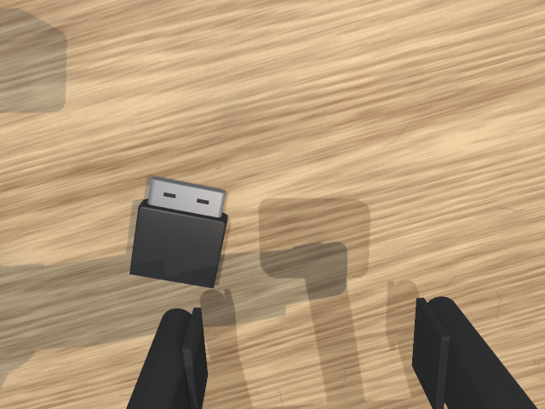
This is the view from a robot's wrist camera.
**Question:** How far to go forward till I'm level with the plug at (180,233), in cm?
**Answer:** 3.9 cm

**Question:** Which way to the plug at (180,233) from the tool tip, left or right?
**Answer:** left

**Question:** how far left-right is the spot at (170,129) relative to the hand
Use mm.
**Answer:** left by 47 mm

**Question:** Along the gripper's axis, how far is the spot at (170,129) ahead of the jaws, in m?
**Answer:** 0.048 m

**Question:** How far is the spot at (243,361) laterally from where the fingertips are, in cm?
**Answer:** left by 2.3 cm

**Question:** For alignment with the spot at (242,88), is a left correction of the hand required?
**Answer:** yep

